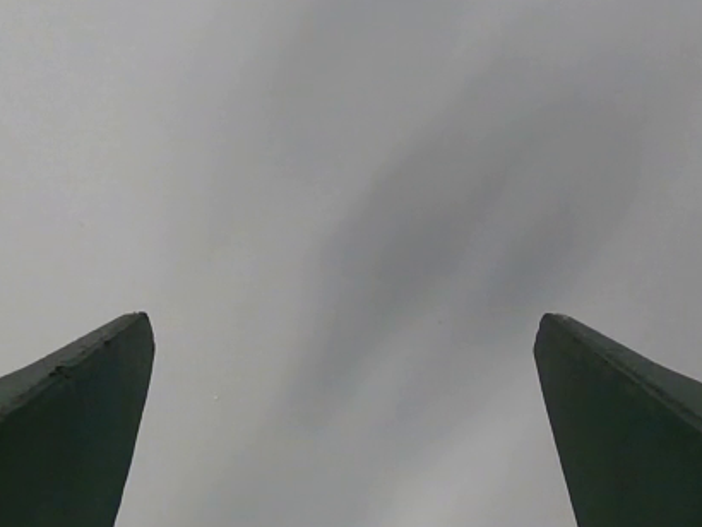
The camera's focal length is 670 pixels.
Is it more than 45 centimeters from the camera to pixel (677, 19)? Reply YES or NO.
NO

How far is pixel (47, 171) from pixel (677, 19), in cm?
26.3 centimeters

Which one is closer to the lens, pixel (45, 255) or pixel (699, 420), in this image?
Pixel (699, 420)

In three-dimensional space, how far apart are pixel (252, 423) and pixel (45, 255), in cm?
11.2 centimeters

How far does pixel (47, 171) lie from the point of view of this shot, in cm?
28.2 centimeters

